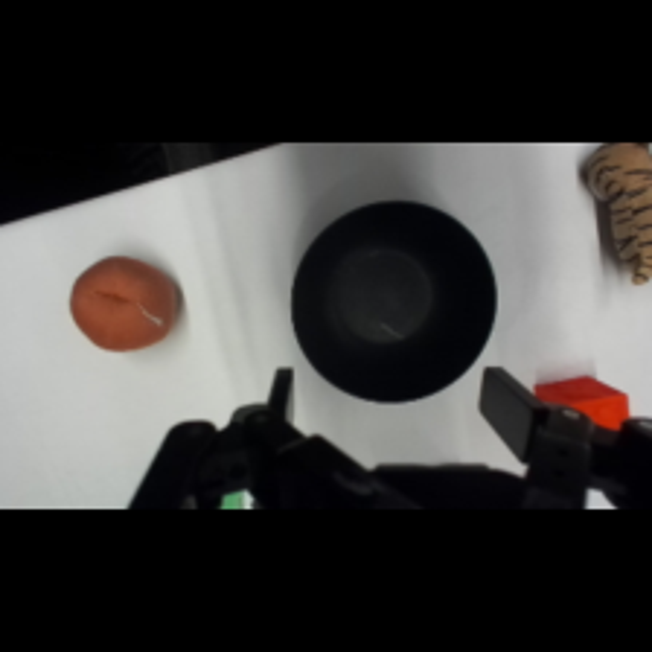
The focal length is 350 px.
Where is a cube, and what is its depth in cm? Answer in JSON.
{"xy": [580, 397], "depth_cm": 32.8}
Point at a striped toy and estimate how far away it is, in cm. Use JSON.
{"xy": [624, 205], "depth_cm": 29.6}
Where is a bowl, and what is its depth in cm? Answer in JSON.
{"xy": [394, 301], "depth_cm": 36.4}
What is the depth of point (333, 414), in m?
0.393
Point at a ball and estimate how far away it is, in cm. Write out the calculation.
Pixel: (126, 301)
Edge pixels: (126, 257), (126, 350)
Span in the image = 350 - 257 = 93 px
Physical span ~ 8.8 cm
Distance from the camera = focal length * physical span / span in the image = 350 * 8.8 / 93 = 33.1 cm
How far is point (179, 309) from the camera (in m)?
0.385
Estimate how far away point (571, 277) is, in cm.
34.9
